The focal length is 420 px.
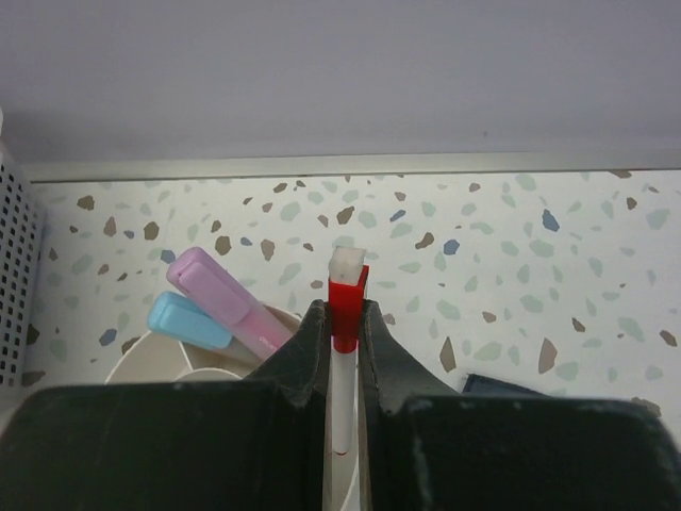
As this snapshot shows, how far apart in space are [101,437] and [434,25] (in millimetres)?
321

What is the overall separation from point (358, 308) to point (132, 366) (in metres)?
0.171

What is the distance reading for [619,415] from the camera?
33mm

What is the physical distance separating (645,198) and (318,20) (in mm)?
311

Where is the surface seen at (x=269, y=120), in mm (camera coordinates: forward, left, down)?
(375, 71, -127)

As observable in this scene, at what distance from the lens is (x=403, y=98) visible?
1.150 ft

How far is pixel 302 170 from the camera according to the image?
15.67 inches

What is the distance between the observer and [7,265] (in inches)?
12.66

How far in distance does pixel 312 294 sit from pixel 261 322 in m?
0.112

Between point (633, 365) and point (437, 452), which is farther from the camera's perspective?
point (633, 365)

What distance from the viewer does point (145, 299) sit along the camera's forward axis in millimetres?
354

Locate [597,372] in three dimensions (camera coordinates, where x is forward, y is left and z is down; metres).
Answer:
(0.309, -0.185, 0.082)

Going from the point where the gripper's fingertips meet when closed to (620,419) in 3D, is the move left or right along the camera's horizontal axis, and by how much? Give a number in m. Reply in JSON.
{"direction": "right", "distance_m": 0.023}

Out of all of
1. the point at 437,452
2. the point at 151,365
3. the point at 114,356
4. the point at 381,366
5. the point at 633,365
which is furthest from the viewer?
the point at 114,356

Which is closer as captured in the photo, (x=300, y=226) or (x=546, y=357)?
(x=546, y=357)

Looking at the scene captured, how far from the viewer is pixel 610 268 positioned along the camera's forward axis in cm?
33.9

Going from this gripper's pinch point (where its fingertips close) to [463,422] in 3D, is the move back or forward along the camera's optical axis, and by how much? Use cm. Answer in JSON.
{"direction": "back", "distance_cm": 11.7}

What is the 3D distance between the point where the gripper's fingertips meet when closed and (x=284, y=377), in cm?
6.7

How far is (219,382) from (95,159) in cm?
47.7

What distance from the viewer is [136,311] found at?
350 mm

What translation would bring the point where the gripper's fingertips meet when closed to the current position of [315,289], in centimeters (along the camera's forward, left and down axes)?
(19.9, 2.6, 0.5)

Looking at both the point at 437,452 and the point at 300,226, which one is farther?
the point at 300,226

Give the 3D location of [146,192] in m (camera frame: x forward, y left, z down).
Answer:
(0.396, 0.193, -0.066)

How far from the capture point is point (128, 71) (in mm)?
326

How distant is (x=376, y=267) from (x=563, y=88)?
21.1cm

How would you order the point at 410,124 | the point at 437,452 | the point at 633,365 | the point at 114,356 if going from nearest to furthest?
1. the point at 437,452
2. the point at 633,365
3. the point at 114,356
4. the point at 410,124

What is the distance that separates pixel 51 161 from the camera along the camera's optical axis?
0.430 meters
